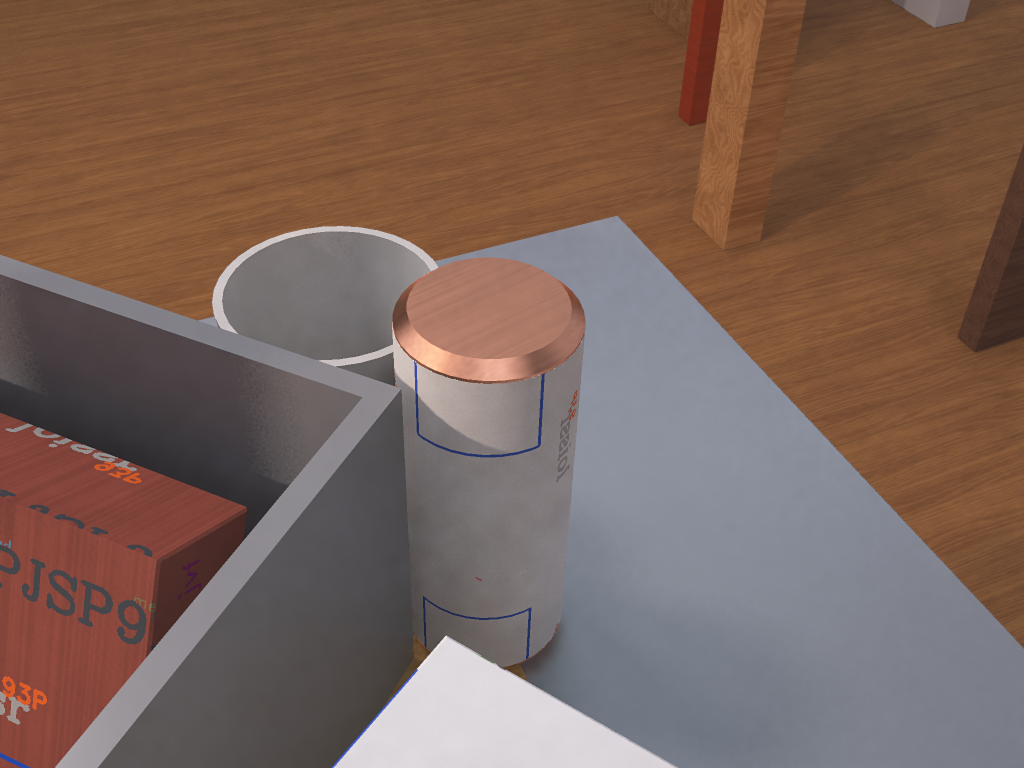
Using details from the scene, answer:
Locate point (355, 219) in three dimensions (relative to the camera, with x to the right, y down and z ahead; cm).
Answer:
(-23.0, -24.2, 179.8)

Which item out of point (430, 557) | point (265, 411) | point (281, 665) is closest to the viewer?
point (281, 665)

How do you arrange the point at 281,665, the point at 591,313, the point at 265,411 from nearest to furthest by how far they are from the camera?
the point at 281,665 → the point at 265,411 → the point at 591,313

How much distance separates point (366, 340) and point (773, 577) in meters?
0.17

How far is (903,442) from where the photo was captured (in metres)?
1.47

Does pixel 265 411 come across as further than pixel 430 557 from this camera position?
No

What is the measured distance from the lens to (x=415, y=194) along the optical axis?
1852 millimetres

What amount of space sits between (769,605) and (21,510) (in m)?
0.25

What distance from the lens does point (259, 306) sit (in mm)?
403

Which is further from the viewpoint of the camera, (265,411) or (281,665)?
(265,411)

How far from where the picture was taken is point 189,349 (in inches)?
13.53

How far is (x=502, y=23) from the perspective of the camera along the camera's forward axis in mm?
2299

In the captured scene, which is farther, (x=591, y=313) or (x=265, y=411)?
(x=591, y=313)

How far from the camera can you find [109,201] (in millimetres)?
1817

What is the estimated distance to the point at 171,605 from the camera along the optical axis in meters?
0.32

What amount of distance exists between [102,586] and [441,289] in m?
0.12

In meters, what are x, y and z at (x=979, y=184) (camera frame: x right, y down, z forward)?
(0.733, -0.313, 1.914)

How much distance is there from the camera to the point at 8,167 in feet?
6.17

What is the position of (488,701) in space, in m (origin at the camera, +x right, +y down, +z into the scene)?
(-0.004, 0.056, 0.215)

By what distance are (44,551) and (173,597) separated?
1.44 inches

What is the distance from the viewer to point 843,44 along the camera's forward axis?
2269 millimetres

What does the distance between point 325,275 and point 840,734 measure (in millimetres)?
225

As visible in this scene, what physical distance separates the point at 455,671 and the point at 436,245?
1.56 meters
